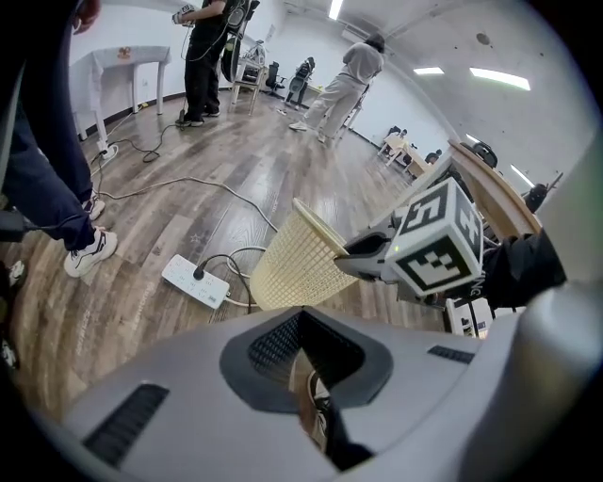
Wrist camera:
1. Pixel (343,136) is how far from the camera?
Somewhere near 2.905 meters.
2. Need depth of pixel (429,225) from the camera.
Pixel (429,225) sits about 0.087 meters away.
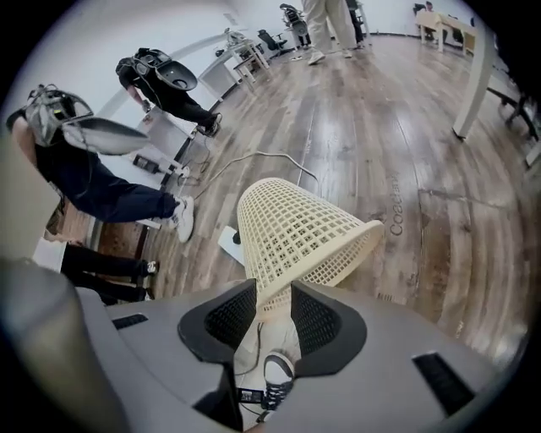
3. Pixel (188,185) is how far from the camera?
Somewhere near 1.029 meters.
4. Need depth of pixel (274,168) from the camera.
Pixel (274,168) sits about 0.547 meters away.
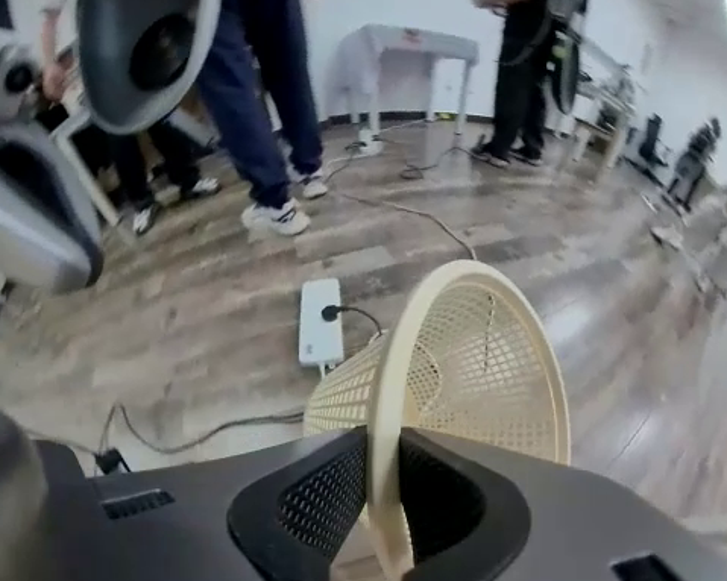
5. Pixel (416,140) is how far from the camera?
Somewhere near 1.444 meters.
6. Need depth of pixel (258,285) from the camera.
Pixel (258,285) sits about 0.627 meters away.
